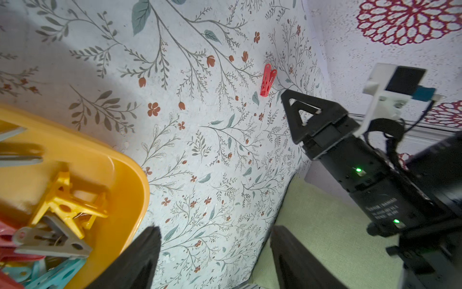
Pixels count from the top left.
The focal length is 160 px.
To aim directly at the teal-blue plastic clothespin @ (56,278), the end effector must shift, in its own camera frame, down.
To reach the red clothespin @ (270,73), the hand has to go right.
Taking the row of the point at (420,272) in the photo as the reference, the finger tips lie above it.
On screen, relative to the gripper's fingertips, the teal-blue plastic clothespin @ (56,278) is lower.
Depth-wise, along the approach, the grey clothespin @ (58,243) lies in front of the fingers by 4cm.
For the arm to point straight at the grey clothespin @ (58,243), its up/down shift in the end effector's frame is 7cm down.
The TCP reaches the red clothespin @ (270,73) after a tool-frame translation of 10cm right, 6cm up and 29cm forward.
